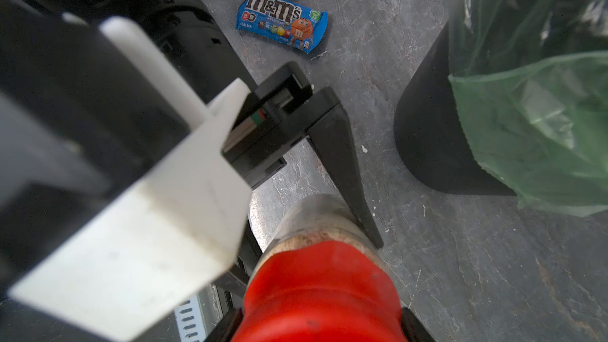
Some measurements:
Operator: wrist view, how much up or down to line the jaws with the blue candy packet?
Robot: 14.4 centimeters up
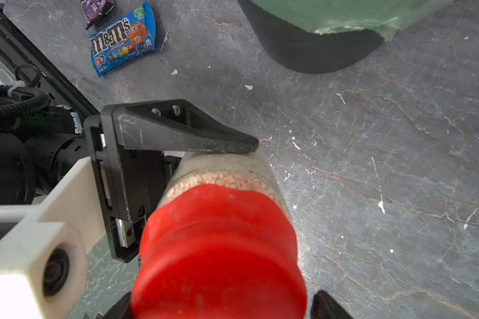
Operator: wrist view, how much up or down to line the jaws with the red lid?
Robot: 2.4 centimeters up
